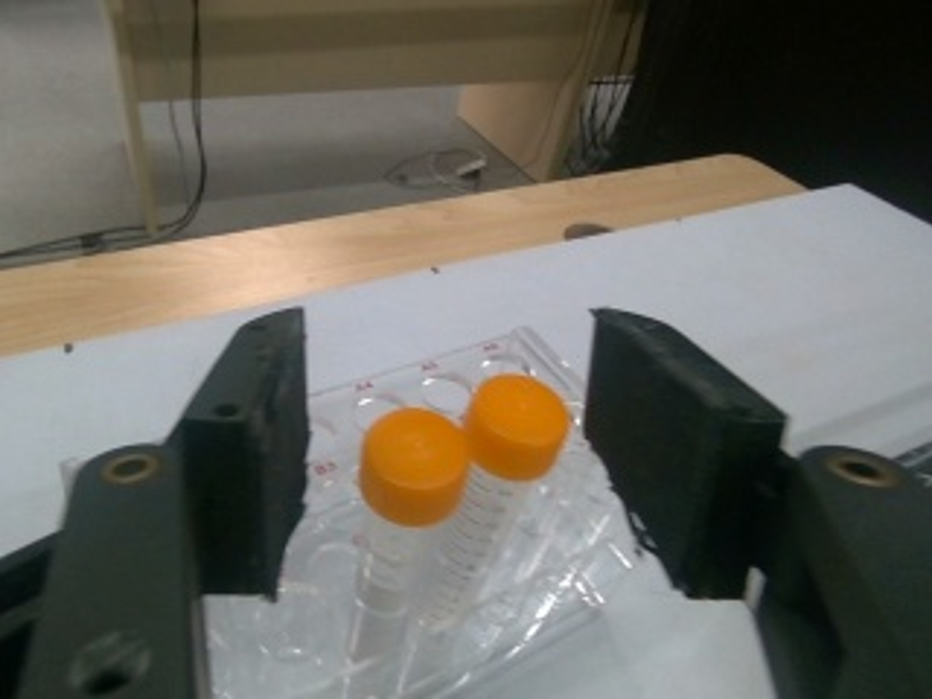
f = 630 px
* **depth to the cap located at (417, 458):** 11.6 centimeters
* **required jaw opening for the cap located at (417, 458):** 1.9 centimeters
